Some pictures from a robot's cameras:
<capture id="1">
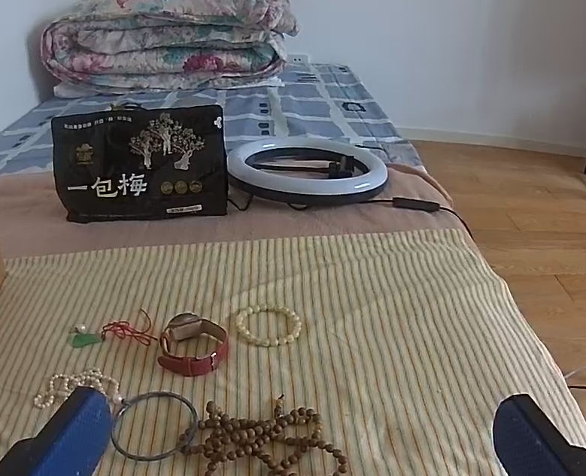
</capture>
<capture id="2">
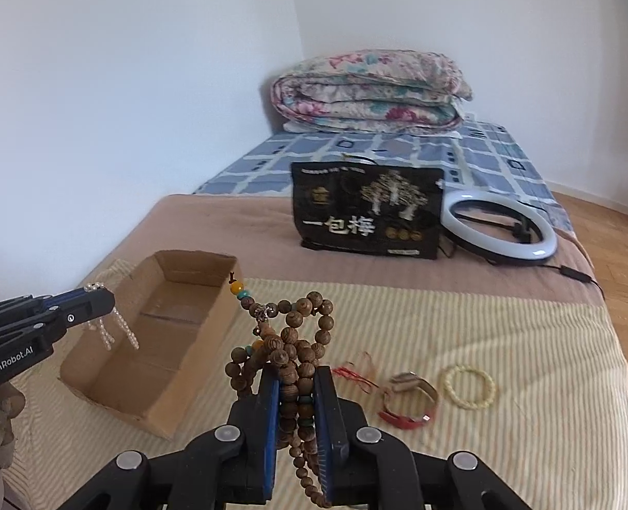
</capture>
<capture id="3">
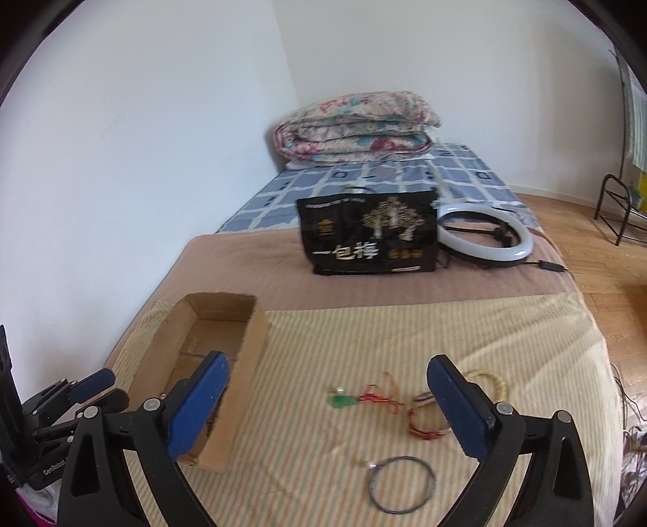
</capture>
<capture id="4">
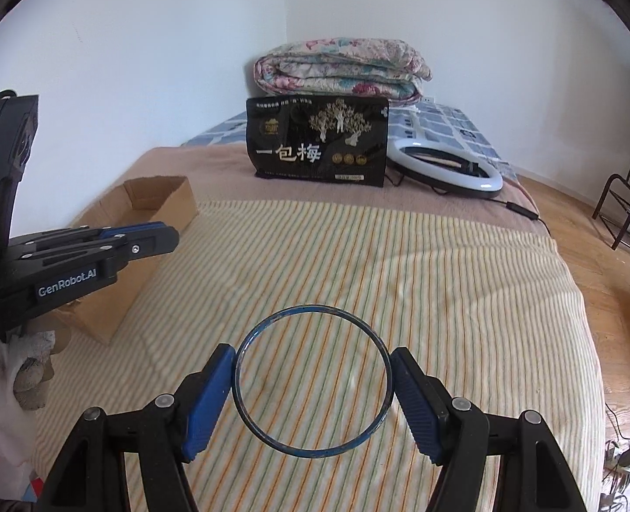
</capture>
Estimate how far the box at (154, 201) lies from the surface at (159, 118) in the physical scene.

~47.0 centimetres

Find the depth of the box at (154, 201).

~39.1 centimetres

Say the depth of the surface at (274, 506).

~12.2 centimetres

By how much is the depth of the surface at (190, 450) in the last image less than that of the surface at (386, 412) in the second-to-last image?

19.8 centimetres

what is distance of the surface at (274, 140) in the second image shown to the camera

~118.0 centimetres

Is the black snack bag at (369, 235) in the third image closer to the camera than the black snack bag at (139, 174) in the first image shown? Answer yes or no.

yes

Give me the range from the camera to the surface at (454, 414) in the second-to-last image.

~7.3 centimetres

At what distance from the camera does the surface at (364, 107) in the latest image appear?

~35.8 centimetres

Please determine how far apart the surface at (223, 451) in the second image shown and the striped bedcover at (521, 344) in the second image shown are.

~39.2 centimetres

